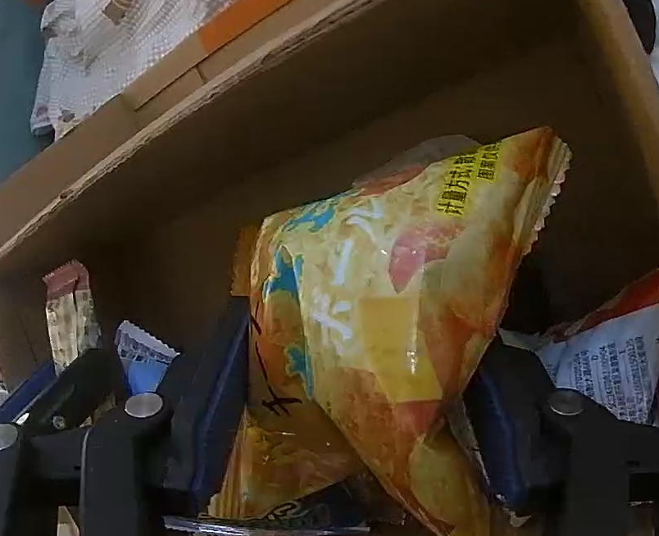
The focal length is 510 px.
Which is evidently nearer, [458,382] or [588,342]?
[458,382]

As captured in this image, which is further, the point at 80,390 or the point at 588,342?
the point at 80,390

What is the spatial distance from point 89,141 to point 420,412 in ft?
0.96

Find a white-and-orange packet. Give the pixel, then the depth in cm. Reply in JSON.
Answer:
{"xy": [611, 357], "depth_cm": 10.5}

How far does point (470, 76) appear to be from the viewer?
0.558ft

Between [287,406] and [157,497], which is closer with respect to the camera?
[157,497]

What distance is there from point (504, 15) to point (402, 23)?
0.04 metres

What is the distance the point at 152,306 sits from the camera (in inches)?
11.19

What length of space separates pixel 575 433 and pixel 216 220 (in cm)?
20.4

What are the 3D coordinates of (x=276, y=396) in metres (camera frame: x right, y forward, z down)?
(-0.012, 0.111, 0.029)

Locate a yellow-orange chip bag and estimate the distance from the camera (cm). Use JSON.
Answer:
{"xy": [397, 308], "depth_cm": 8.9}

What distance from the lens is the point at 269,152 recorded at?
186mm

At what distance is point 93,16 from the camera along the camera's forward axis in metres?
0.50

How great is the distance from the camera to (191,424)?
0.08 meters

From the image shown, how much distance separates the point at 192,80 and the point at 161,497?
0.28 meters

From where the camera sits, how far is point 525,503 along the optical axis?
68 mm

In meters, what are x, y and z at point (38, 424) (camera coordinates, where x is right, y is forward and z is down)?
(-0.096, 0.144, 0.056)

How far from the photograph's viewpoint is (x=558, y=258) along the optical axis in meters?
0.17

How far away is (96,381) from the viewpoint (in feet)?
0.57
